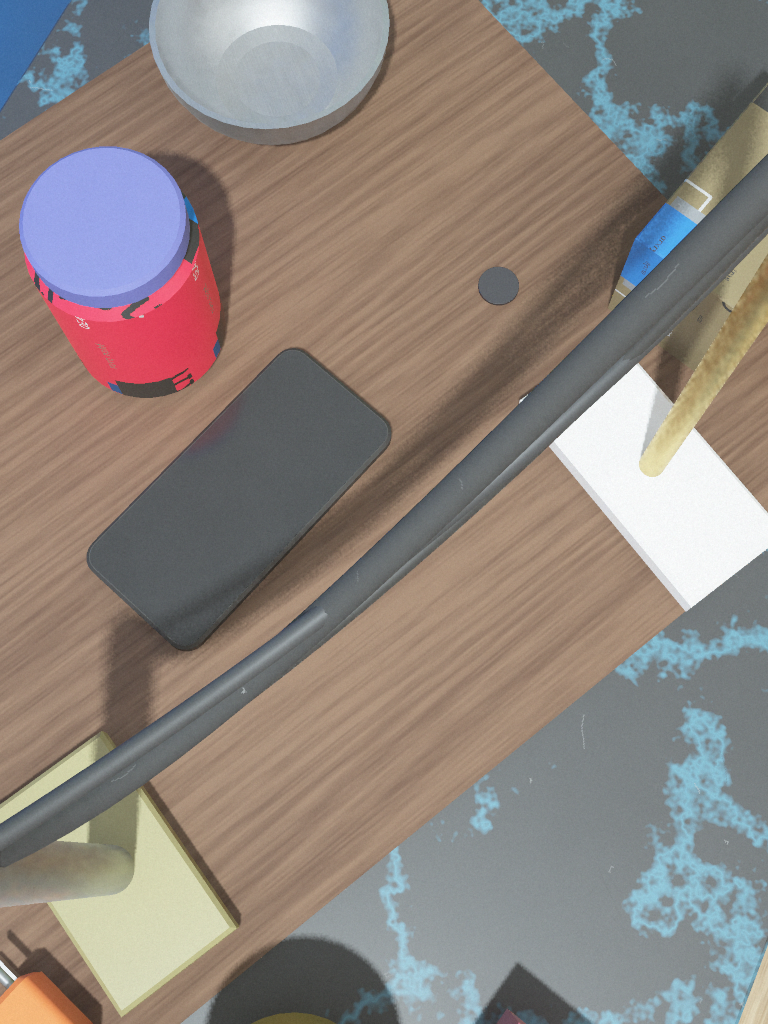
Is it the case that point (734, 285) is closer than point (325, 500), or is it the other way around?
point (734, 285)

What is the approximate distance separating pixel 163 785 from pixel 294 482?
15.0cm

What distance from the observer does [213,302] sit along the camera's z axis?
1.901 ft

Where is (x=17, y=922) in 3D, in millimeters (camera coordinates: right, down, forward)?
(-159, 178, 551)

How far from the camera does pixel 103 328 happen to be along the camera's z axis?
0.530 meters

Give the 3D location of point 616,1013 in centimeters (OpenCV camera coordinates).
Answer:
(9.9, 21.5, 54.2)

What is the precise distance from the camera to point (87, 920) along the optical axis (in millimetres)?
536

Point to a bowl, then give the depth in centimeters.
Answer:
(269,62), 66.1 centimeters

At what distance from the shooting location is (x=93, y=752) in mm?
555

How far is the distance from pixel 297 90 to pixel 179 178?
77 millimetres

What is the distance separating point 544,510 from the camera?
0.600 meters

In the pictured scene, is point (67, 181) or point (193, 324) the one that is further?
point (193, 324)

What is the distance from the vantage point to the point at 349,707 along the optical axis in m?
0.575

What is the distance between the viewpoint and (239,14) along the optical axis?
660 millimetres

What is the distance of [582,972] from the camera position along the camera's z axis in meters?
0.547

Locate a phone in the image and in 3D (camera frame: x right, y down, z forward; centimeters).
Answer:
[238,499], at (-6.8, -0.6, 59.3)

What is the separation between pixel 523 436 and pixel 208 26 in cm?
41.0

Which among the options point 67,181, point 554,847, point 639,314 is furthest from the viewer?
point 554,847

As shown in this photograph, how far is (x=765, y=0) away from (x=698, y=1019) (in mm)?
514
